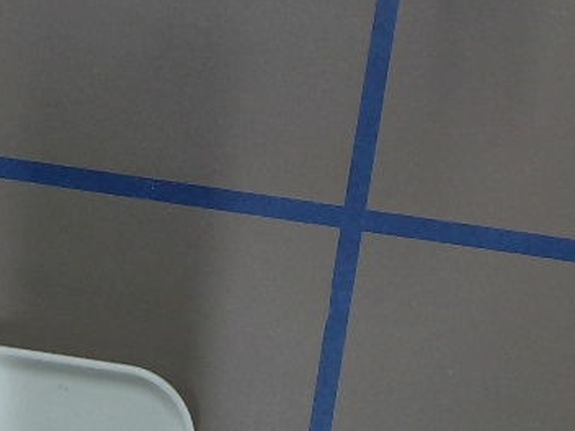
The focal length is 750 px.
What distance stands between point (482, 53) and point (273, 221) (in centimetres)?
11.9

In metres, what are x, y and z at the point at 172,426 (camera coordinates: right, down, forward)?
(-0.053, 0.097, 0.344)

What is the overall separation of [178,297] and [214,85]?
3.89 inches

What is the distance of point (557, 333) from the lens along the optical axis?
1.148 ft

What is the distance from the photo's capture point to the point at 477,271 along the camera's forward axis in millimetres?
348

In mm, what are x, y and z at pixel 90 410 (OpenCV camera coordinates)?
(-91, 90, 343)

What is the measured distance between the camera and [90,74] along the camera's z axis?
0.339 metres

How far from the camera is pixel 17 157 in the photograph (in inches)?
13.39

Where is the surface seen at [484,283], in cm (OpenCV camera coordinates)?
(8.8, 3.1, 34.8)

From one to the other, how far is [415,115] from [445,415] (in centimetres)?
13.7

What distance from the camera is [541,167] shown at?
346 millimetres

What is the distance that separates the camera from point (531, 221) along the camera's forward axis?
1.139 ft

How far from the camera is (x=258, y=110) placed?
1.122 ft

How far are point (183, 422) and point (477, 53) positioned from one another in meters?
0.212

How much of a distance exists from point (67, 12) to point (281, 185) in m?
0.126

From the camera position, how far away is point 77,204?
34.2cm

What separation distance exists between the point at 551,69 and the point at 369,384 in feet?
0.534

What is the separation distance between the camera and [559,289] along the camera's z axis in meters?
0.349
